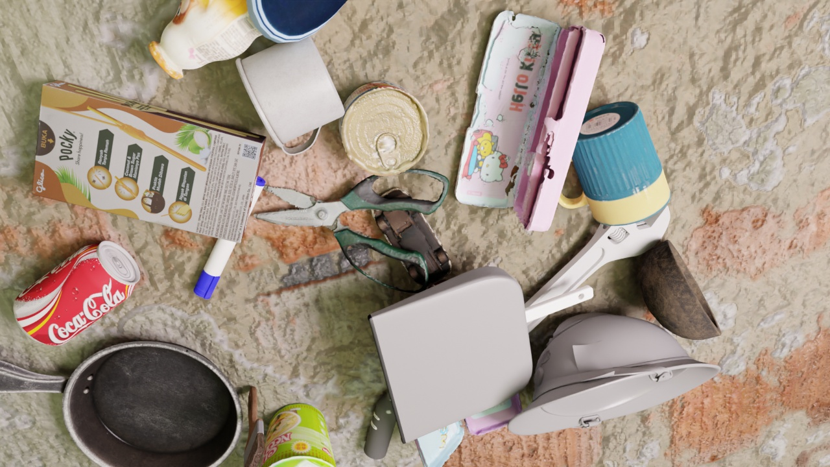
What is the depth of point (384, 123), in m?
0.561
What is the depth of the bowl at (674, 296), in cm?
69.7
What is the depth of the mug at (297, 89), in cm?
54.5
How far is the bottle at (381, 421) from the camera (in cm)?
73.8
